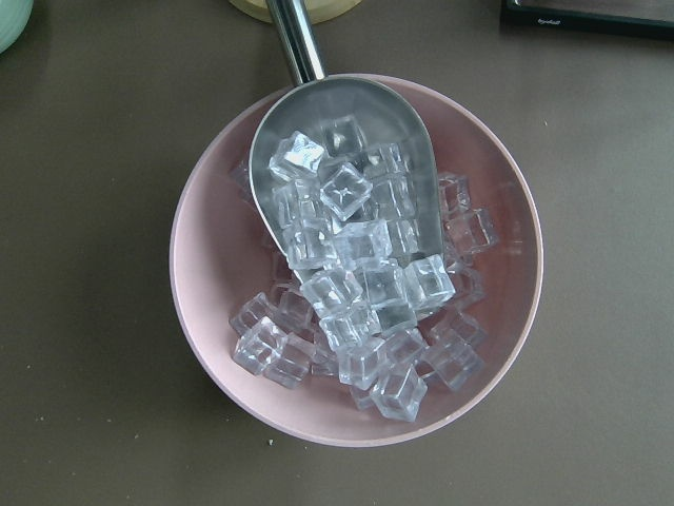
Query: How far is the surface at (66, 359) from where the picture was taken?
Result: 14.3 in.
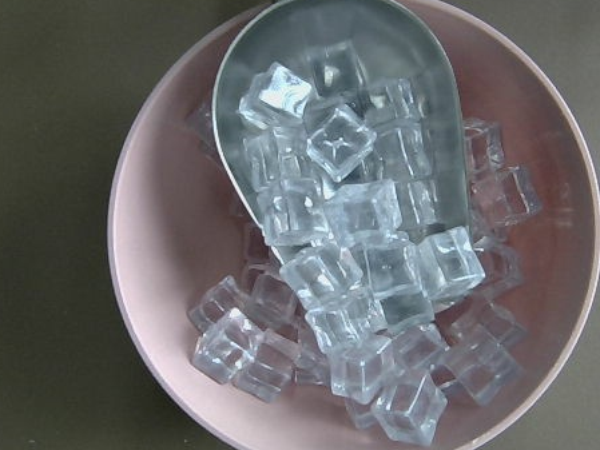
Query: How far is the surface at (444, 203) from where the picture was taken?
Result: 10.1 in.
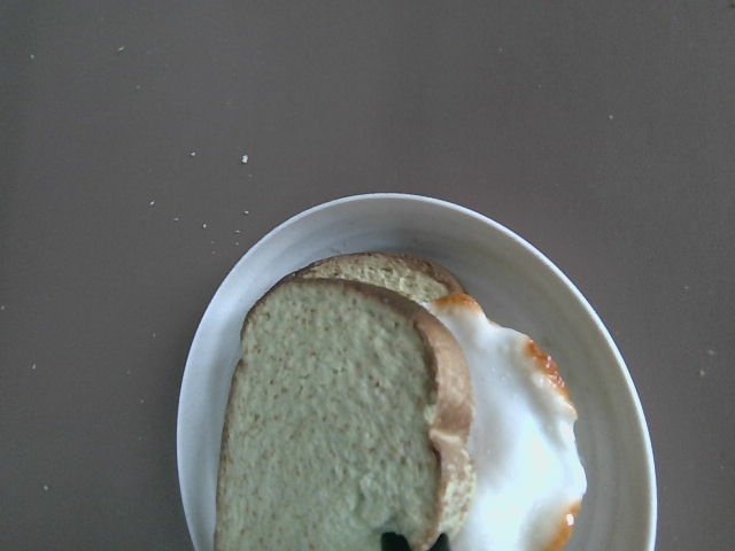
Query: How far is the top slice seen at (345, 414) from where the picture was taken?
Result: 7.1 in.
